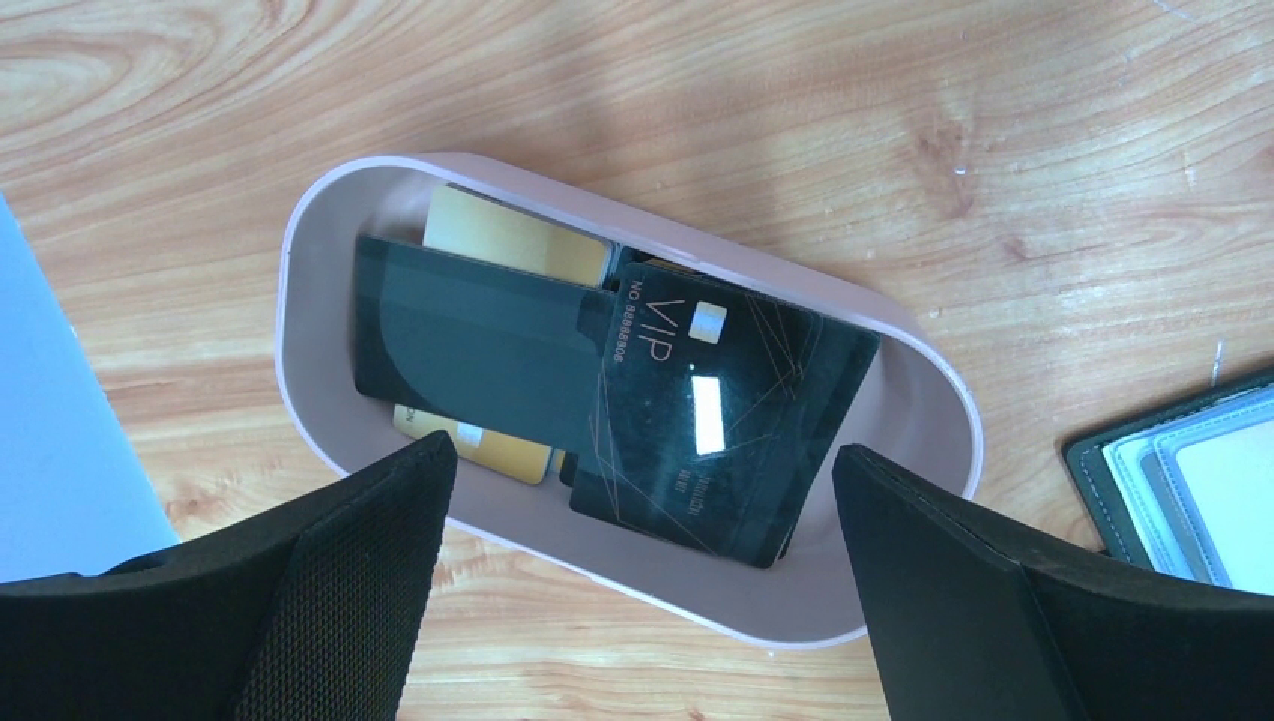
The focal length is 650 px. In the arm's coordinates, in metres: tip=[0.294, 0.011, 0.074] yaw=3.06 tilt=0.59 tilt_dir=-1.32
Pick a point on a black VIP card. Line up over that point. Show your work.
Black VIP card: at (732, 368)
Where the gripper would land: (680, 383)
Error right in the picture ≈ 0.015 m
Error up in the picture ≈ 0.005 m
Picture right, in the arm's axes = (cos(yaw), sin(yaw)) = (cos(3.06), sin(3.06)) = (-0.997, 0.082)
Picture up, in the arm's axes = (-sin(yaw), cos(yaw)) = (-0.082, -0.997)
Move = error right × picture right + error up × picture up = 0.015 × (-0.997, 0.082) + 0.005 × (-0.082, -0.997) = (-0.015, -0.004) m
Goal = tip + move = (0.294, 0.011) + (-0.015, -0.004) = (0.279, 0.007) m
Length of the move = √((-0.015)² + (-0.004)²) = 0.016 m
Lined up already (within 0.02 m)? 0.016 < 0.02, so yes
